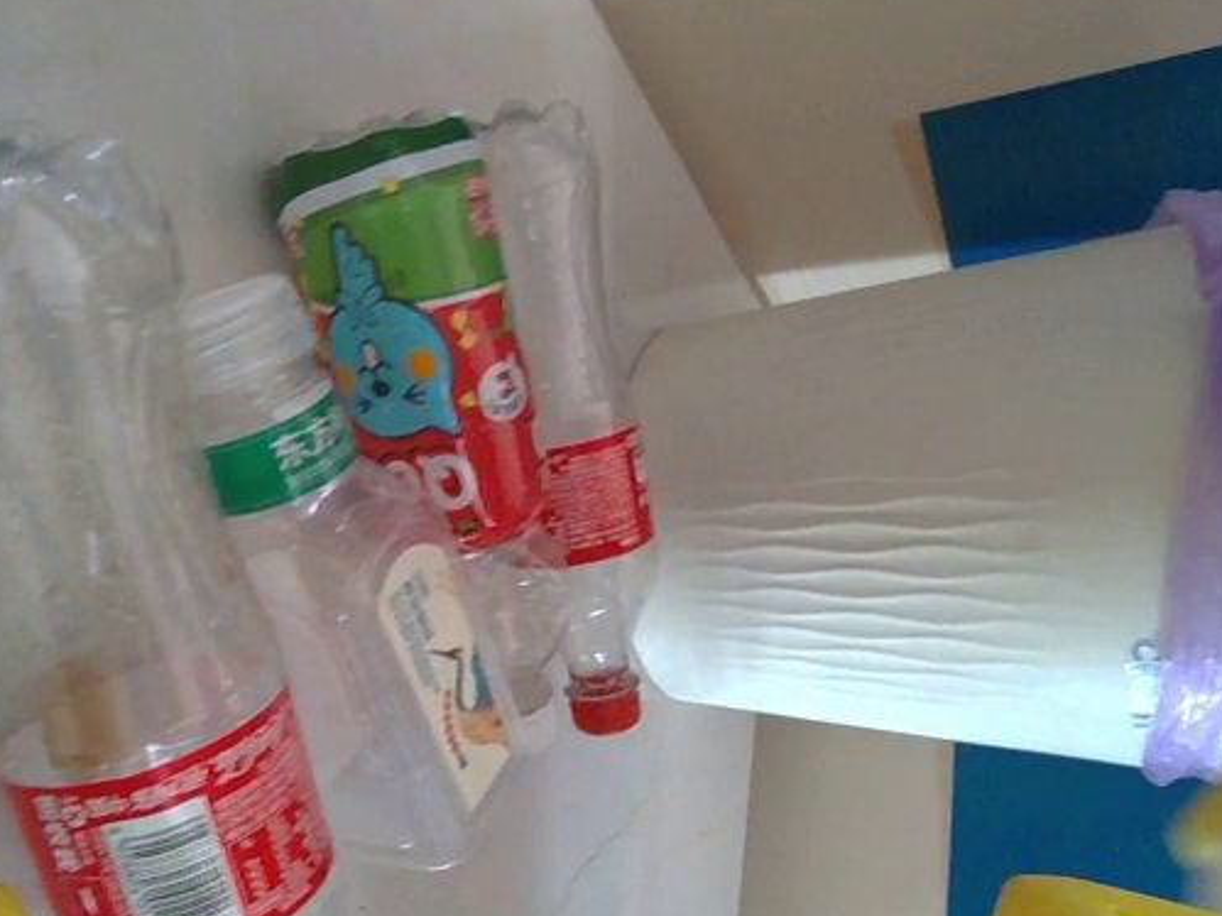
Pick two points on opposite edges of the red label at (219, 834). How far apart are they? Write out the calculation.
Physical size ~ 5.7 cm
Opposite edges: (48, 892), (320, 801)
Size in the image = sqrt((320 - 48)**2 + (892 - 801)**2) = 287 px
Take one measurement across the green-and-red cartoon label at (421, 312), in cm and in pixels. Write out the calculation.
Physical size ~ 11.3 cm
Opposite edges: (372, 164), (498, 543)
Size in the image = sqrt((498 - 372)**2 + (543 - 164)**2) = 399 px
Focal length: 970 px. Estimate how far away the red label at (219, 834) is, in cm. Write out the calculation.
Depth = focal length * physical size / size in the image = 970 * 5.7 / 287 = 19.3 cm
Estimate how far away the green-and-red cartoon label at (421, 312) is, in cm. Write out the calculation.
Depth = focal length * physical size / size in the image = 970 * 11.3 / 399 = 27.5 cm
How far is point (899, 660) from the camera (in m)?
0.428
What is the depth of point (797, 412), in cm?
44.1
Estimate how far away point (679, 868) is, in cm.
56.8
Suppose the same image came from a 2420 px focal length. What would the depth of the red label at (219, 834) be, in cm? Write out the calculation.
Depth = focal length * physical size / size in the image = 2420 * 5.7 / 287 = 48.1 cm
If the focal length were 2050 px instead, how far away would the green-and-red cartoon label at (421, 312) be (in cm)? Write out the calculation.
Depth = focal length * physical size / size in the image = 2050 * 11.3 / 399 = 58.1 cm
